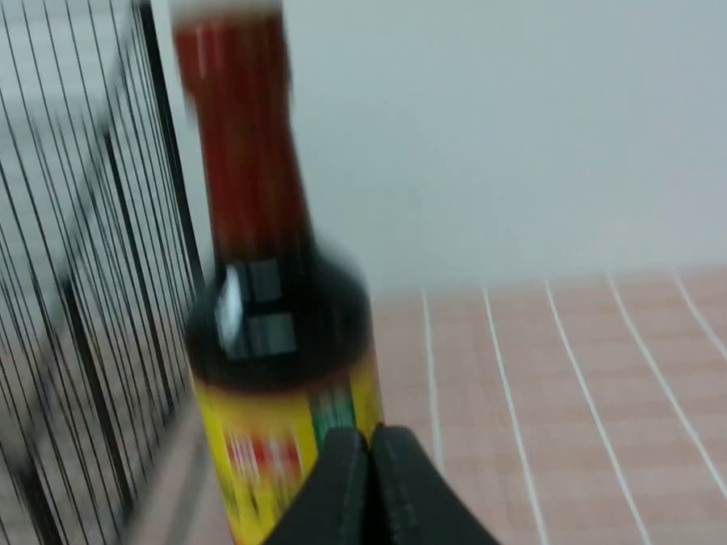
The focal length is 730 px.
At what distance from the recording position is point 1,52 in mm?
543

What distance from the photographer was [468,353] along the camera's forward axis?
0.510 metres

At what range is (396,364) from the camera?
0.505m

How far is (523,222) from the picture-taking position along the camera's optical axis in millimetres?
616

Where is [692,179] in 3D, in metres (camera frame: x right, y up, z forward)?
(0.263, 0.074, 0.599)

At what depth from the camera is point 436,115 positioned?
57.3cm

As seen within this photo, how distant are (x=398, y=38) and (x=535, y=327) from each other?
0.765 feet

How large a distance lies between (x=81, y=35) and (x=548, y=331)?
1.306 feet

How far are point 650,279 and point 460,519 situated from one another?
53.1cm

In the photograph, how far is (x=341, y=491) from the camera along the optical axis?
0.299 ft

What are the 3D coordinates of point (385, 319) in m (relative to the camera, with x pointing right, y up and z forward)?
(0.017, -0.036, 0.555)

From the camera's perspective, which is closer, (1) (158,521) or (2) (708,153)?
(1) (158,521)

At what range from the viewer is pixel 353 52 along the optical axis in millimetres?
548

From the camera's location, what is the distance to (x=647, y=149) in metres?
0.586

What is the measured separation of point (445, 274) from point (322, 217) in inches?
4.56

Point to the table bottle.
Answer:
[275, 326]

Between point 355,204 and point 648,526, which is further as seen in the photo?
point 355,204
